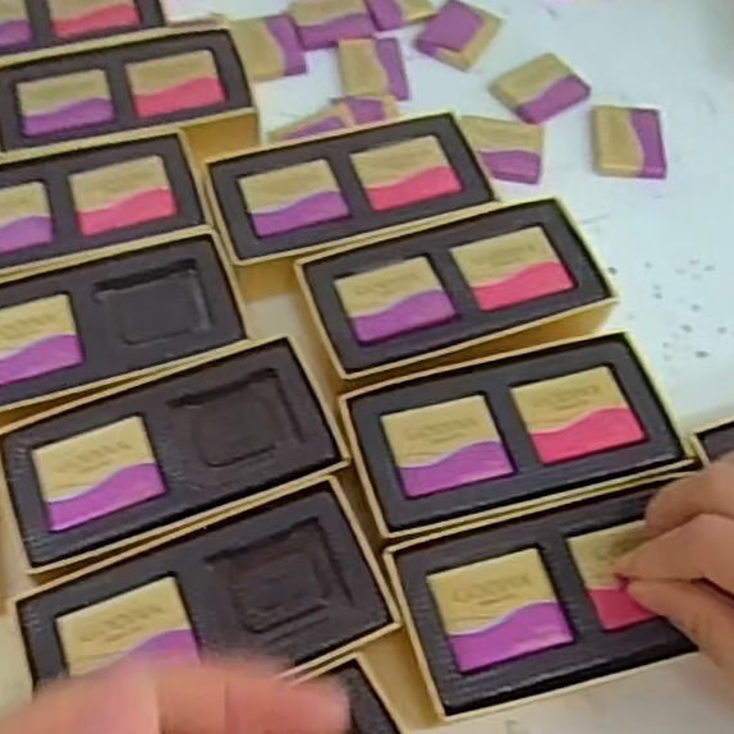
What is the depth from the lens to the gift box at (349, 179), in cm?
36.7
